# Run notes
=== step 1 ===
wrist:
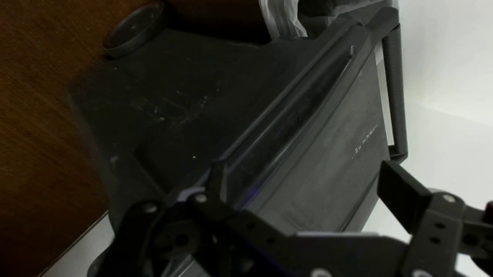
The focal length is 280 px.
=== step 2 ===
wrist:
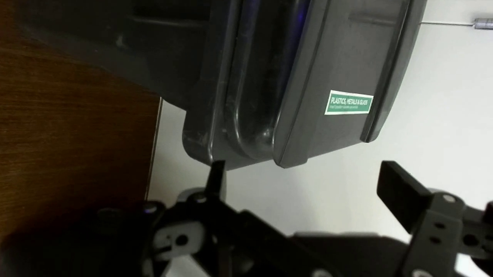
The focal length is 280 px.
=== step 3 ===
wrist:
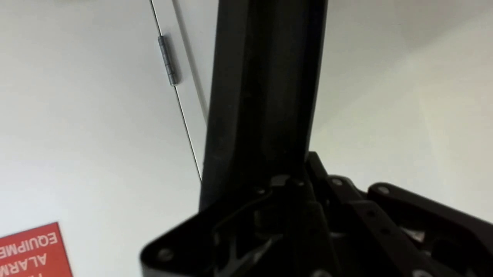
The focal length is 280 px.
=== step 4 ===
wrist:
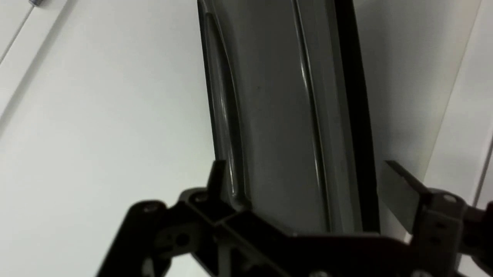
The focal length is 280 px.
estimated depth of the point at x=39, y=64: 64.4cm
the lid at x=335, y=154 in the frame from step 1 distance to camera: 50.4cm
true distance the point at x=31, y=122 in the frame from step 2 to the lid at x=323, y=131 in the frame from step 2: 116.3cm
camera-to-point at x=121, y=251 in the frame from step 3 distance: 69.0cm
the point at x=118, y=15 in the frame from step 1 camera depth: 113.9cm
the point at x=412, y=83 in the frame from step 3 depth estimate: 70.8cm
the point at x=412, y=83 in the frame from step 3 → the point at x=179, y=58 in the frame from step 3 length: 58.2cm
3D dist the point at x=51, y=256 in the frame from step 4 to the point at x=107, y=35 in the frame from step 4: 54.4cm
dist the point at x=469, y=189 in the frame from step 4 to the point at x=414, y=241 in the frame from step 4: 27.3cm
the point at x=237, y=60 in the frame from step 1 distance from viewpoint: 57.8cm
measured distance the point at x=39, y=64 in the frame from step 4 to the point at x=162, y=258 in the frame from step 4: 72.7cm
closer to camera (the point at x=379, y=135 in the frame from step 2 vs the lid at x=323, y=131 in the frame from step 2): the lid at x=323, y=131 in the frame from step 2
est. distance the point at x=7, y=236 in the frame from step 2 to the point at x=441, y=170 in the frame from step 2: 152.5cm
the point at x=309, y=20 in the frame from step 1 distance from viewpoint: 61.1cm
